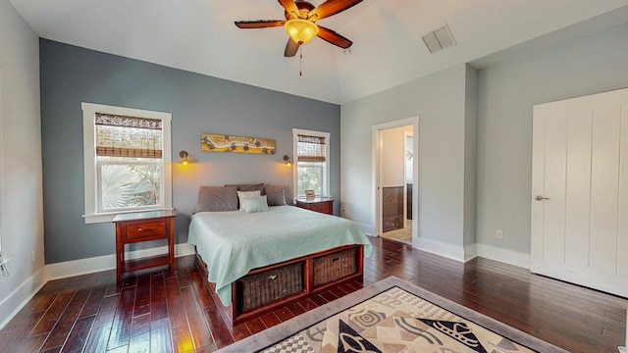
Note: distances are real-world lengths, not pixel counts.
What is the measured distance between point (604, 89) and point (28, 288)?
6.44 meters

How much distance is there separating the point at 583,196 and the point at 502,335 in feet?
6.75

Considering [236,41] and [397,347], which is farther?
[236,41]

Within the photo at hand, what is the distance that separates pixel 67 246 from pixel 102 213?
51cm

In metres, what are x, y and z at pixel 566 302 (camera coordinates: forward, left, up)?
(2.34, -2.48, -1.24)

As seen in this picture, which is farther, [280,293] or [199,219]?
[199,219]

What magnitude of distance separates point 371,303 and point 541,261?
2.37 meters

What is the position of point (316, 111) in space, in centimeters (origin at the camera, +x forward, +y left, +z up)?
(508, -5, 139)

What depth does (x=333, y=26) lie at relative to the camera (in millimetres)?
3566

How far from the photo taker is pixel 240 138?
13.6 ft

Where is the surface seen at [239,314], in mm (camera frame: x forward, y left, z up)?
(2082, 648, -1205)

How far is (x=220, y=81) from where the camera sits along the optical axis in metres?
3.95

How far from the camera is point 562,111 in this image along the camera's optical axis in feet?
9.21

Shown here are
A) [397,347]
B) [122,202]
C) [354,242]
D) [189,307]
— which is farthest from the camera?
[122,202]

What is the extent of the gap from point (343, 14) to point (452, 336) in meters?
3.86

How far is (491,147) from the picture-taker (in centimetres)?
352

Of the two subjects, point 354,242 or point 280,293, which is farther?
point 354,242

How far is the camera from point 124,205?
10.9 ft

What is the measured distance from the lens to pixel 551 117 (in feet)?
9.48

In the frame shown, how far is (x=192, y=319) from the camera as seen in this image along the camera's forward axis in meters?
2.10

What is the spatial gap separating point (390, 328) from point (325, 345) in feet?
1.83

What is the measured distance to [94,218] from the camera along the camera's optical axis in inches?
122

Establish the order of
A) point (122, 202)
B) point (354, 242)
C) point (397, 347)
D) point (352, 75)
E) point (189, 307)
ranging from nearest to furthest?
point (397, 347) → point (189, 307) → point (354, 242) → point (122, 202) → point (352, 75)
